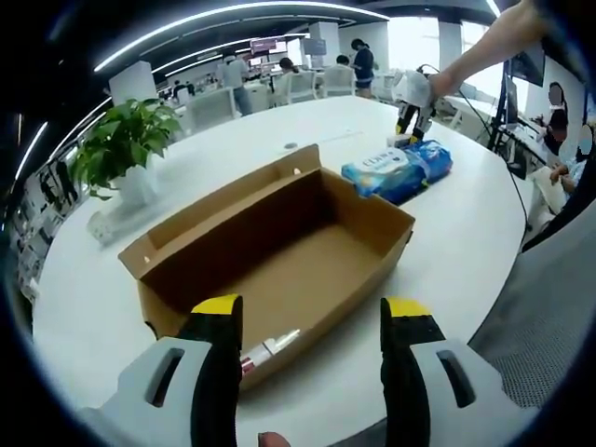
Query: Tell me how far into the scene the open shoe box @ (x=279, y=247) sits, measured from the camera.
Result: 28.9 cm
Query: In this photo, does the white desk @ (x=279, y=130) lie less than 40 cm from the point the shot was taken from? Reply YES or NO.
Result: NO
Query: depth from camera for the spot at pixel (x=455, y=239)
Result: 26.0 cm
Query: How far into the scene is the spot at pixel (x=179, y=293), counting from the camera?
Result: 20.3 cm
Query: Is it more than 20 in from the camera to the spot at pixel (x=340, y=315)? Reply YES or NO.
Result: NO
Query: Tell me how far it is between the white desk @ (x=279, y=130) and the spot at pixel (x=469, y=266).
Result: 68.8 cm
